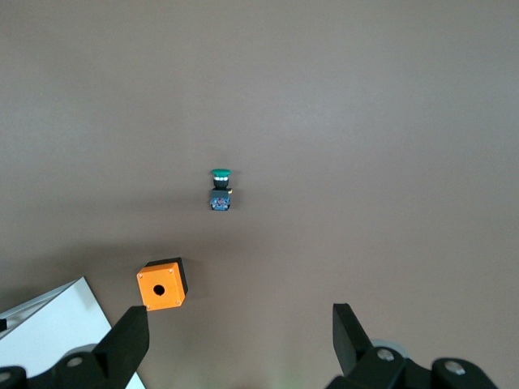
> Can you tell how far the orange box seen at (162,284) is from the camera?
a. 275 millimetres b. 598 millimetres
b. 598 millimetres
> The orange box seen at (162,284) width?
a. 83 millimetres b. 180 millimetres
a. 83 millimetres
